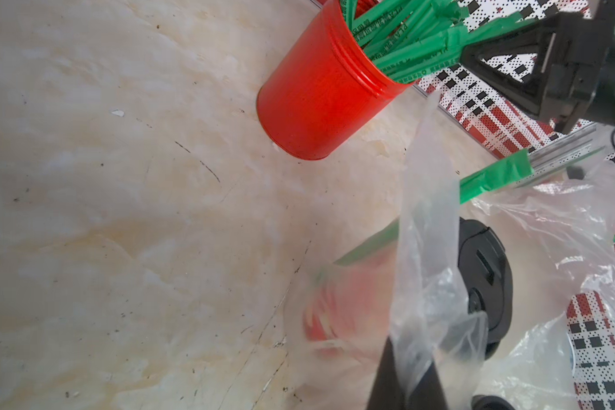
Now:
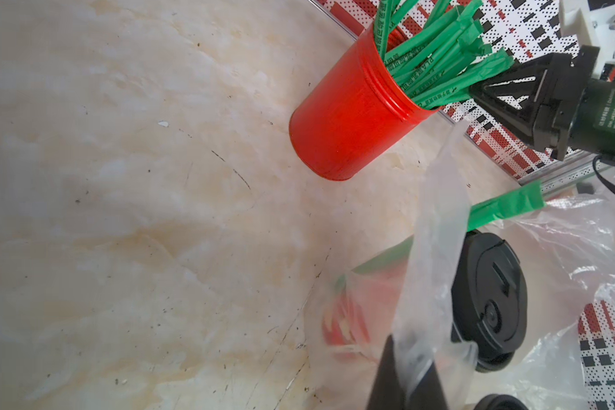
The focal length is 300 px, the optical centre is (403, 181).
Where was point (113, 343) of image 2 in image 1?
[63, 353]
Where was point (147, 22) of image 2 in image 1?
[97, 2]
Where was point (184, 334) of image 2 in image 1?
[146, 339]
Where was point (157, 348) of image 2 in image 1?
[115, 355]
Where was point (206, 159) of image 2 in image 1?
[168, 150]
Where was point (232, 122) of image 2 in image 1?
[198, 110]
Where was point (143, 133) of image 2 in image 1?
[95, 123]
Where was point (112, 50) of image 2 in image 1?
[55, 32]
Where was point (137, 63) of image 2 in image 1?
[86, 47]
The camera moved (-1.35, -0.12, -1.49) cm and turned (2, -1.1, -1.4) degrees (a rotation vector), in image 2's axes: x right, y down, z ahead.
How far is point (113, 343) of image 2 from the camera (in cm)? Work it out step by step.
Match in image 1: (63, 353)
Lens distortion: small, but non-square pixels can throw off triangulation
Depth ≈ 19.0 cm
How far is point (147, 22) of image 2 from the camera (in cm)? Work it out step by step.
Match in image 1: (97, 2)
Lens distortion: small, but non-square pixels can throw off triangulation
Depth ≈ 28.5 cm
